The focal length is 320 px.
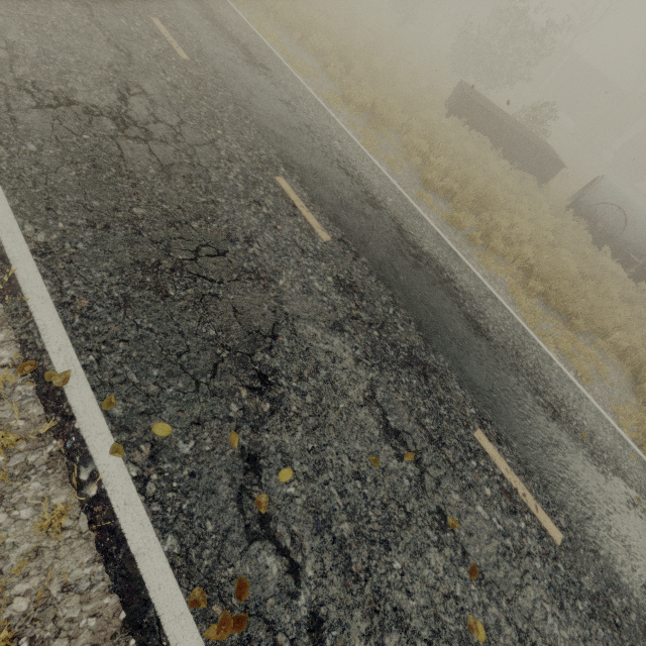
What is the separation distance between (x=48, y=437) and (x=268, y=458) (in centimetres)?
174

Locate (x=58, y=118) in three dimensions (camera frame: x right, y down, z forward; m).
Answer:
(-3.42, -2.64, 4.16)

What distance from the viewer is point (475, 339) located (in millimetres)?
5508

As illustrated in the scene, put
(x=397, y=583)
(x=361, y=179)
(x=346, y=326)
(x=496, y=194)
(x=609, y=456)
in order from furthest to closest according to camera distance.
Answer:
(x=496, y=194) > (x=361, y=179) > (x=609, y=456) > (x=346, y=326) > (x=397, y=583)

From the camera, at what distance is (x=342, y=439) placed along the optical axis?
11.1 ft

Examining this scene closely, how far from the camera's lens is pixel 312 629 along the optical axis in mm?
2455

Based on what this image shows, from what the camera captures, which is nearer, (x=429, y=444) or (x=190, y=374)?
(x=190, y=374)

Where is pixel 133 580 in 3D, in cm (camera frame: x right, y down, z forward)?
(-131, 179, 224)

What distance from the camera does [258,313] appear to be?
12.5 ft

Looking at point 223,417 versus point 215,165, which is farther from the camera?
point 215,165

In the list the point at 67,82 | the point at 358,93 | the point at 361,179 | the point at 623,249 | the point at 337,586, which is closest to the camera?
the point at 337,586

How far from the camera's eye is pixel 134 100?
16.4ft

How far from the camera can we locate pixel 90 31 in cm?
551

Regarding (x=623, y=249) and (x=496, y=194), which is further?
(x=623, y=249)

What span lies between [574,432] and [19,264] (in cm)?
772

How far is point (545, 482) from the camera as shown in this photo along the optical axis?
4.31 m

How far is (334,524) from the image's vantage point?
291cm

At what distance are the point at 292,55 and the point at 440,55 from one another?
69.5 feet

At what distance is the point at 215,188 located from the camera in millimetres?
4680

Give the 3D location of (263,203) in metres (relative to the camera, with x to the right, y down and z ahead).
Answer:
(-0.91, -1.84, 4.97)
